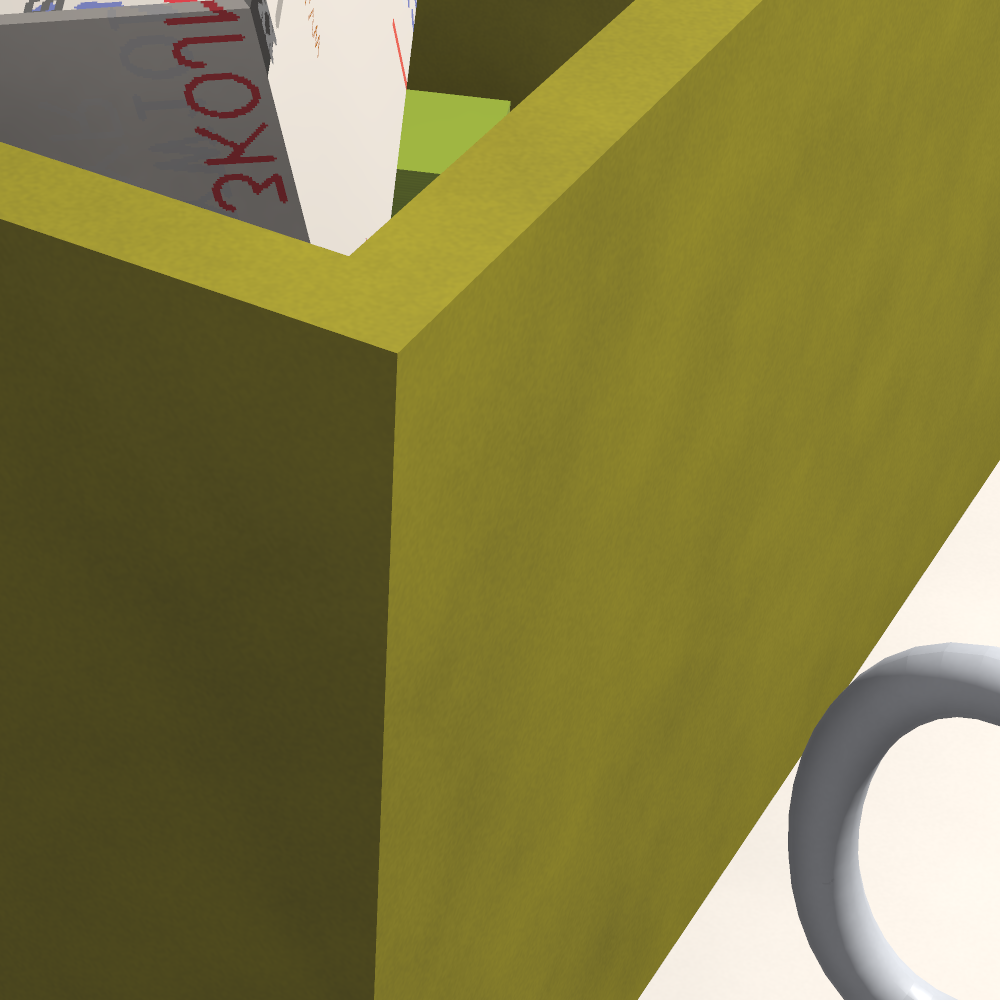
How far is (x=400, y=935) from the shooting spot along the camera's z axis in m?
0.333

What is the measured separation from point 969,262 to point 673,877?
0.122 m

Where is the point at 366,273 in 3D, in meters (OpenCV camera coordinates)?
(-0.014, -0.023, 0.290)

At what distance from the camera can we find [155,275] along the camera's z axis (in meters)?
0.288

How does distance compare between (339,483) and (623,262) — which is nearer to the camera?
(339,483)

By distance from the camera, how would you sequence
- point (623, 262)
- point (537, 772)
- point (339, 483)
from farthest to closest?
1. point (537, 772)
2. point (623, 262)
3. point (339, 483)

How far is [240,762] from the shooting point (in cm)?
32.1

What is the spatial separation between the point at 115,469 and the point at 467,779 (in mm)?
61

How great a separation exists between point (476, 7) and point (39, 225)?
32.6 cm

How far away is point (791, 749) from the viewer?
1.581ft

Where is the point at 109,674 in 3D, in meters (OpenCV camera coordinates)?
(-0.044, 0.020, 0.324)

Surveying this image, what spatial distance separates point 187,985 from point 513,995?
0.053m

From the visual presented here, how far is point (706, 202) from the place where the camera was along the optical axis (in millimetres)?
349

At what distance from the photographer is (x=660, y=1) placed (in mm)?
342

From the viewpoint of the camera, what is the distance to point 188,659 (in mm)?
316

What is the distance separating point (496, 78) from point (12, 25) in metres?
0.306

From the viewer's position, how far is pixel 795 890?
15.75 inches

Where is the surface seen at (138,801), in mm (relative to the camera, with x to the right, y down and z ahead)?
(-42, 35, 334)

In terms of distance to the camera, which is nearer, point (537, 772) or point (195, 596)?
point (195, 596)

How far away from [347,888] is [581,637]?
0.171 feet

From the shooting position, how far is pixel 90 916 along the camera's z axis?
35.0 centimetres

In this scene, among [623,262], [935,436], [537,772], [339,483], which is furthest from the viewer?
[935,436]

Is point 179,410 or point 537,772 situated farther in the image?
point 537,772
